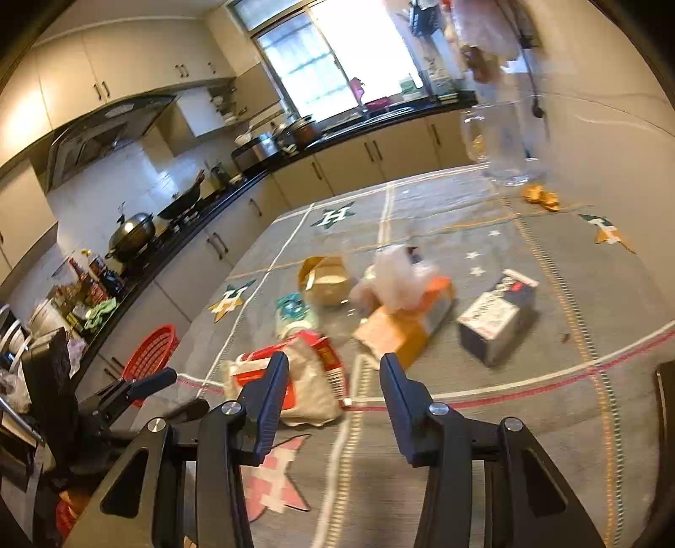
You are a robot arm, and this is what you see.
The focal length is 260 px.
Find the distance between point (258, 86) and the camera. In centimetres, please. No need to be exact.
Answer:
Its depth is about 161 centimetres.
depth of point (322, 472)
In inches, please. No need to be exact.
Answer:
It's 6 inches away.
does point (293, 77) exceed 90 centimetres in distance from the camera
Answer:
Yes
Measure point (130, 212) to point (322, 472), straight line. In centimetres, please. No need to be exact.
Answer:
roughly 173 centimetres
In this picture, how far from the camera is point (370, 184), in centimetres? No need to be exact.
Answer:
That's 153 centimetres.
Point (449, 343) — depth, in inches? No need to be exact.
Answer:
8 inches.
